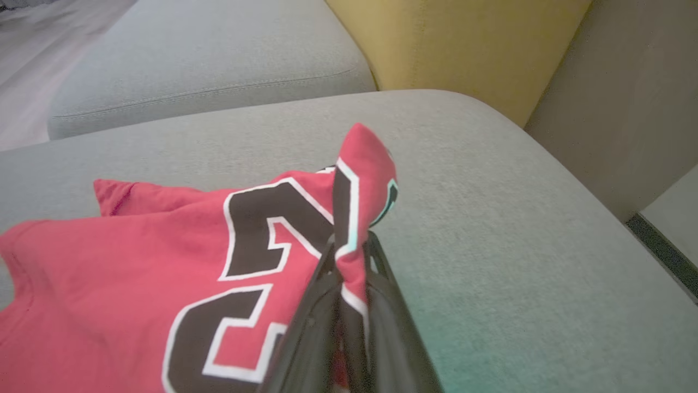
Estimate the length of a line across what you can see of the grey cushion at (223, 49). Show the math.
Actual size: about 50.7 cm
Edges: (71, 73), (345, 31)
Apparent size = sqrt((345 - 71)^2 + (73 - 31)^2) = 277 px
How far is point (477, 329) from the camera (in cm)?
15.1
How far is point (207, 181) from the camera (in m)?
0.22
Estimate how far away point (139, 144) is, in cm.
25.8
